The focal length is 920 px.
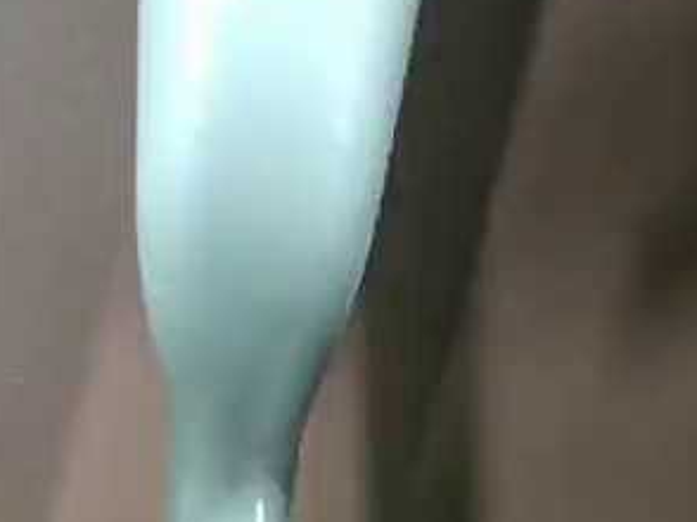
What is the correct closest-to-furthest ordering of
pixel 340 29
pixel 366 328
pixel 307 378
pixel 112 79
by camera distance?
1. pixel 340 29
2. pixel 307 378
3. pixel 112 79
4. pixel 366 328

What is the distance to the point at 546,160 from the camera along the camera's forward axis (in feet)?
0.651

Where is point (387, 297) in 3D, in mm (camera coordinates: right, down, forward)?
(9, 8, 211)

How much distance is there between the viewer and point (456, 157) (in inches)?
7.73

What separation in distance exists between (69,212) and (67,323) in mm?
28

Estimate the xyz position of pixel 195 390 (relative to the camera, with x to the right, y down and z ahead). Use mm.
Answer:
(-24, 20, 141)

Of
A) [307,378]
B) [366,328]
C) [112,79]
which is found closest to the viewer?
[307,378]

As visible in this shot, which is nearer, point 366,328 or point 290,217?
point 290,217

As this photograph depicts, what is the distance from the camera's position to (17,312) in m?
0.205

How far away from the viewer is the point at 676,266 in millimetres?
213

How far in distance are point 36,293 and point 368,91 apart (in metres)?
0.112

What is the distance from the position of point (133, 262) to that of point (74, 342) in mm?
26

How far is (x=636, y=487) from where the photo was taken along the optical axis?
9.63 inches

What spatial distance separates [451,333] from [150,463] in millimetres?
82

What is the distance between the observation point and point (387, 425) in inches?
9.00

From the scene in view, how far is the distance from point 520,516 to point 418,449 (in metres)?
0.037

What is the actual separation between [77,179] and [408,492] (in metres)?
0.117

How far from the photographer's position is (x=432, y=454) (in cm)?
23.4

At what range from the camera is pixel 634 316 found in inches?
8.62

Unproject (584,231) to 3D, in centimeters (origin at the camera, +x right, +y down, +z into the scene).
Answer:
(5.2, -0.6, 20.7)

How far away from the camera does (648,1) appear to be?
0.184 meters

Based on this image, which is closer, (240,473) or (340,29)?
(340,29)

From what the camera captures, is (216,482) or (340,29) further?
(216,482)
